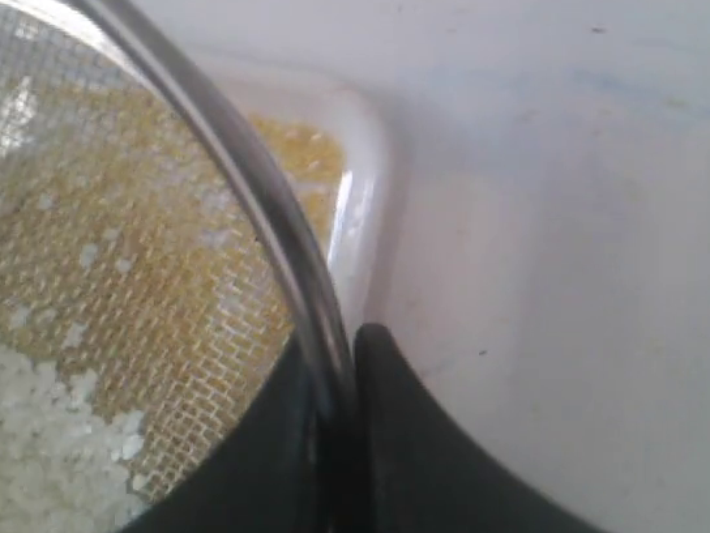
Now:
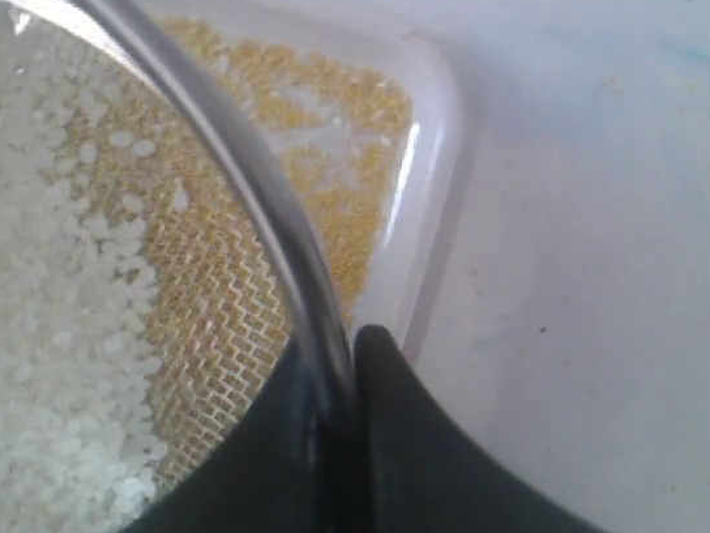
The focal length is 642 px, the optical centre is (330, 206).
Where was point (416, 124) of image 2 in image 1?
[349, 172]
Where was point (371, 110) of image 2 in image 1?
[307, 161]
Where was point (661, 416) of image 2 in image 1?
[598, 430]
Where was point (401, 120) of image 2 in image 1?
[335, 169]
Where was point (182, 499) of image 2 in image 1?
on the gripper
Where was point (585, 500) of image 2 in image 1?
hidden
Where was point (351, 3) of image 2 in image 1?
[283, 65]
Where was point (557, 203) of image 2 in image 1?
[484, 235]
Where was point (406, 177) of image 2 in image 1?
[343, 219]
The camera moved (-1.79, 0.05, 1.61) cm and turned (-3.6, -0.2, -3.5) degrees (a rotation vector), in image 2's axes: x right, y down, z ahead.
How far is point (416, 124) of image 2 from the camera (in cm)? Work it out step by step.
Same point in image 1: (349, 172)
Lens distortion: small
Without the rotation = (349, 172) rotated by (3.6, 0.2, 3.5) degrees = (355, 133)
Shift in x = 355 - 416 = -61 px
Pixels from centre = 355 - 330 = 25 px
Depth = (focal length * move right - pixels from centre * move ahead) / shift = (642 * (-1.79) - 25 * 1.61) / (-61) = (-1149.18 - 40.25) / (-61) = -1189.43 / (-61) = 19.5 cm
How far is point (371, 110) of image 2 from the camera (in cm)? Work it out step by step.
Same point in image 1: (307, 161)
Lens distortion: small
Without the rotation = (307, 161) rotated by (3.6, 0.2, 3.5) degrees = (313, 119)
Shift in x = 313 - 371 = -58 px
Pixels from centre = 313 - 330 = -17 px
Depth = (focal length * move right - pixels from centre * move ahead) / shift = (642 * (-1.79) - (-17) * 1.61) / (-58) = (-1149.18 - (-27.37)) / (-58) = -1121.81 / (-58) = 19.3 cm
